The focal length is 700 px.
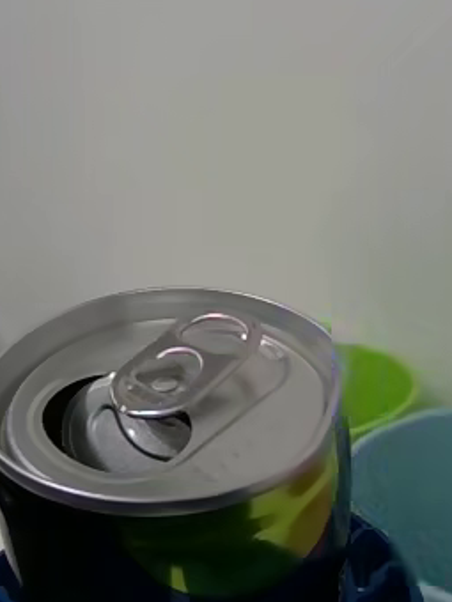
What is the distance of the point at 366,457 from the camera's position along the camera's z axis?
346 millimetres

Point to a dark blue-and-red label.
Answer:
(169,588)

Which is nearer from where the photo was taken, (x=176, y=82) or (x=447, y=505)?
(x=447, y=505)

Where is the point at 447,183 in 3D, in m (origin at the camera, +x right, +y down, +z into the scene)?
(0.130, -0.069, 0.418)

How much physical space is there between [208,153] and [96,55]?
0.211 m

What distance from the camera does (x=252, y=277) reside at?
0.602 m

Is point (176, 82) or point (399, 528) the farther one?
point (176, 82)

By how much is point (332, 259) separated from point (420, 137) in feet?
0.391

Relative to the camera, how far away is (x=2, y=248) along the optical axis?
113.5cm

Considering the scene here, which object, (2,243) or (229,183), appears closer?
(229,183)

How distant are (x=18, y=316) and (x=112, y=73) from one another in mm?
572

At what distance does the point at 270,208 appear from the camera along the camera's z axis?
55.8 centimetres

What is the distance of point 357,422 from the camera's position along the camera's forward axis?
1.626 ft

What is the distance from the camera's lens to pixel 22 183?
3.257 ft

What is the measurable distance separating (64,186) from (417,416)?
62.8 cm

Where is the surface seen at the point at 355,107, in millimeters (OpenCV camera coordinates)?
(84, -126, 461)

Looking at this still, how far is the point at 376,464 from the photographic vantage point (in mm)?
351

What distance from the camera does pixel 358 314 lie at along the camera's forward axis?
1.663ft
